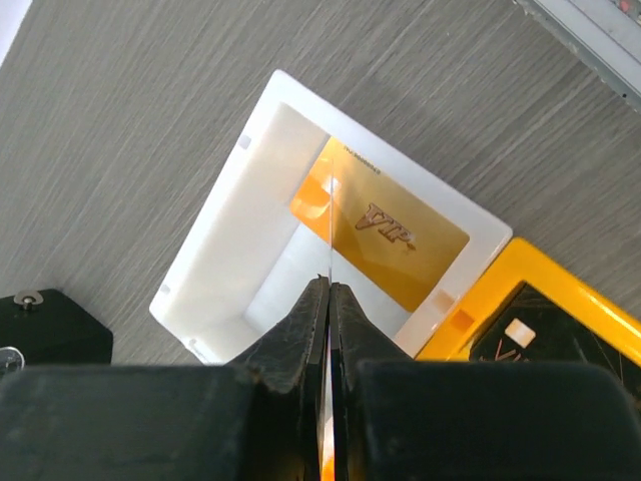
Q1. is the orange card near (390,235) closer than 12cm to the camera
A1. nope

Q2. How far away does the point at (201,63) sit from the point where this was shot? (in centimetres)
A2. about 31.5cm

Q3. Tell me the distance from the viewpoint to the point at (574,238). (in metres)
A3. about 0.202m

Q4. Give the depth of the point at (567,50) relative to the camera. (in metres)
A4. about 0.201m

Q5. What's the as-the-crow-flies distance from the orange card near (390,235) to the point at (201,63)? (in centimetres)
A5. about 20.0cm

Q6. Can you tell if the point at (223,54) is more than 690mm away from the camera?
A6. nope

